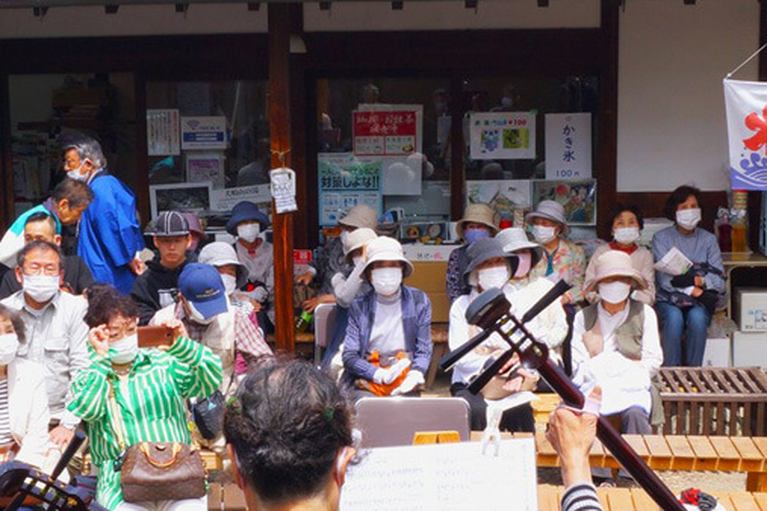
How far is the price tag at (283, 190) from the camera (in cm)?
921.9
